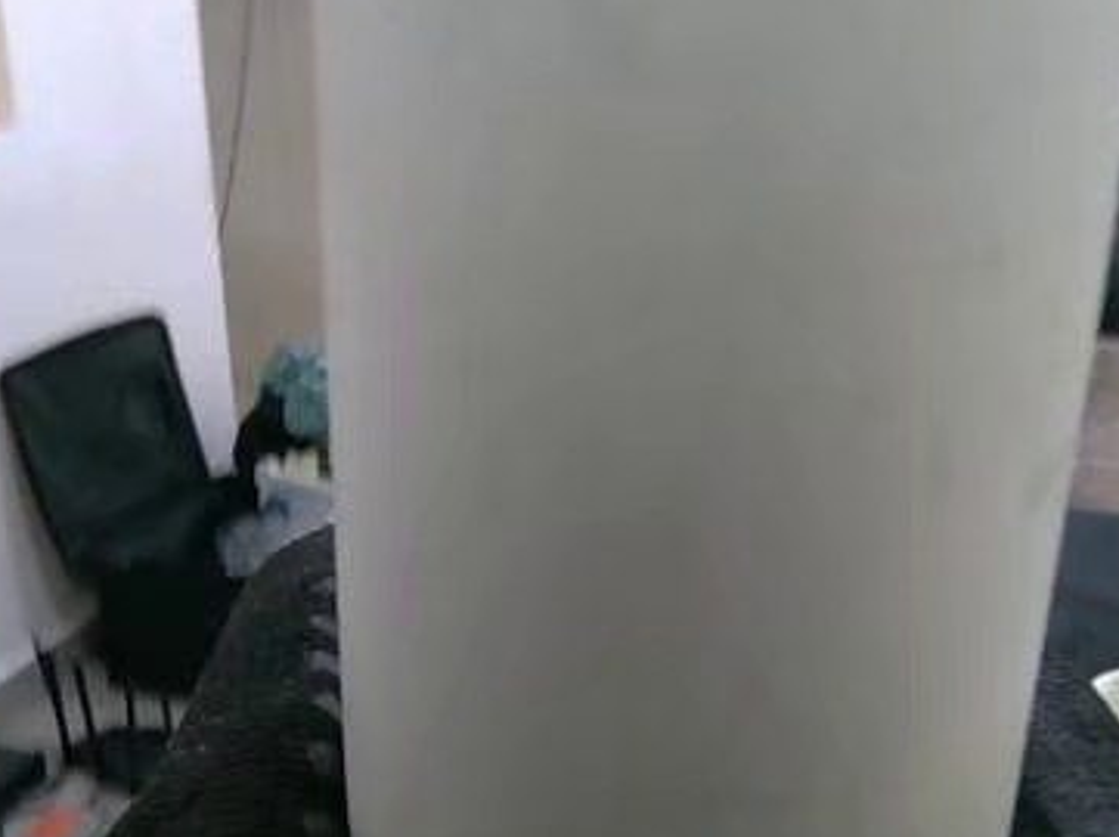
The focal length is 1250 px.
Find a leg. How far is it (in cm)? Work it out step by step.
Location: (708, 513)
Edges: (342, 576), (1052, 576)
Span in pixels = 1052 - 342 = 710 px
Actual span ≈ 3.3 cm
Distance = focal length × actual span / span in pixels = 1250 × 3.3 / 710 = 5.8 cm
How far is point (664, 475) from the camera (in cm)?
5.5
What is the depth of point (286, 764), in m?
0.064
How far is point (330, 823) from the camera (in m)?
0.063
